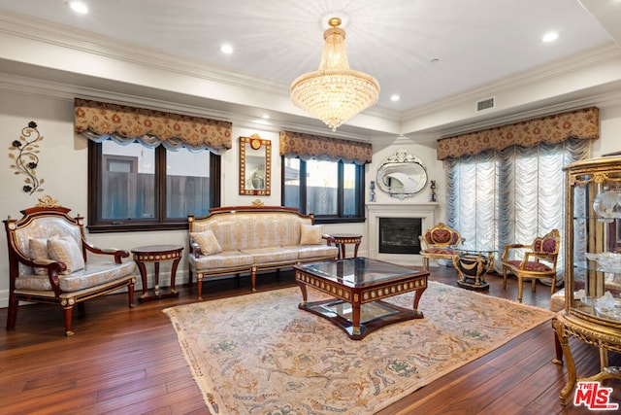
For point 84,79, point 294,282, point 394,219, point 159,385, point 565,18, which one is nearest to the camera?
point 159,385

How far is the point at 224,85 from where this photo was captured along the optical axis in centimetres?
429

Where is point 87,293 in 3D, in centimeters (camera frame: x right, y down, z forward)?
(-218, 84, 295)

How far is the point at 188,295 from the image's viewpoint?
13.1 feet

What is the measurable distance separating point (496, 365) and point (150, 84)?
4599 millimetres

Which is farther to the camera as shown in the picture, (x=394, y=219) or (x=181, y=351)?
(x=394, y=219)

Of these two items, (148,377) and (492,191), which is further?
(492,191)

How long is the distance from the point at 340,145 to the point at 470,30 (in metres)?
3.05

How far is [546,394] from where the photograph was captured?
1952mm

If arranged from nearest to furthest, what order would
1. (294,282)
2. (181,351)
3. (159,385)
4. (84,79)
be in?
(159,385) < (181,351) < (84,79) < (294,282)

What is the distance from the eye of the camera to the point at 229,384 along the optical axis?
6.66ft

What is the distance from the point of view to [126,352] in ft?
8.13

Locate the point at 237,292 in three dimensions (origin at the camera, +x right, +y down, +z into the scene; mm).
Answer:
(-1018, 1173, 4199)

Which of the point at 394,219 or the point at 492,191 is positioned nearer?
the point at 492,191

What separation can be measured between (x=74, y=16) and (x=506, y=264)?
590 centimetres

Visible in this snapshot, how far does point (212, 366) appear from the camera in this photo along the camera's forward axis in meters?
2.24

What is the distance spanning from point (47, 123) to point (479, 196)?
21.6 ft

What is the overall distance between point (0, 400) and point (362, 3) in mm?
3939

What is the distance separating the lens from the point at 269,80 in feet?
14.8

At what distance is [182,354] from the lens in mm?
2445

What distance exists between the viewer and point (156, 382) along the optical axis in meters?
2.06

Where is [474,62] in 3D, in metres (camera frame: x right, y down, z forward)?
(2.15, -1.89, 3.95)

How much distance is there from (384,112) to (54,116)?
16.8 feet
